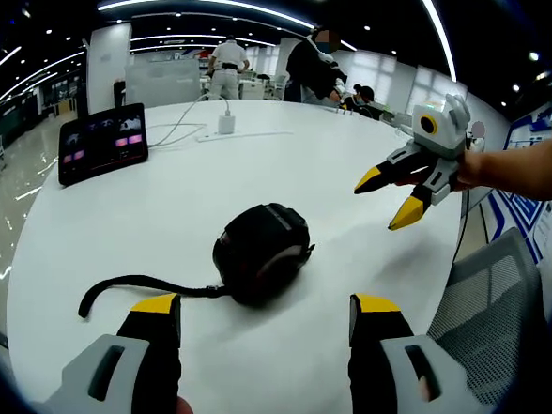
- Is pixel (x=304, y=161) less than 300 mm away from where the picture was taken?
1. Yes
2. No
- 2.
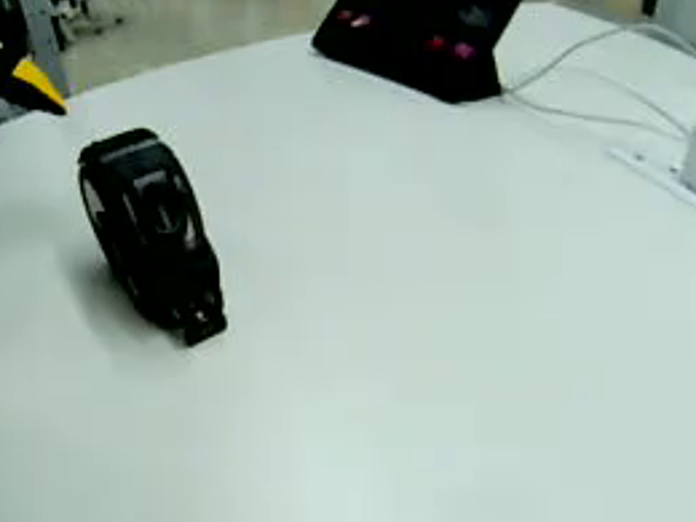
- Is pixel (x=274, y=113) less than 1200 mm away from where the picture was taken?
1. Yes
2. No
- 1.
